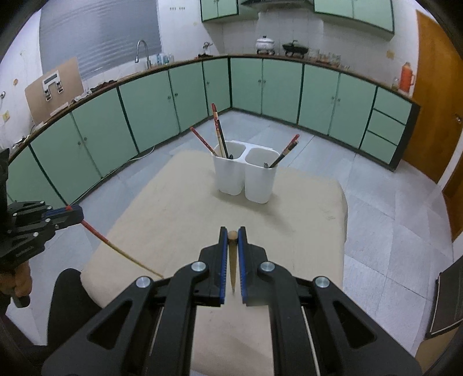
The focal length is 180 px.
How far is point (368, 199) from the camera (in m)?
1.071
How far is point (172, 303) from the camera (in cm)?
5.5
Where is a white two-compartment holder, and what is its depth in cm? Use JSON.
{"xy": [245, 171], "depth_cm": 39.9}
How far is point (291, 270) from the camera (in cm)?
32.4
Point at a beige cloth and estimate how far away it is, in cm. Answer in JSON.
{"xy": [177, 216], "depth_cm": 43.5}
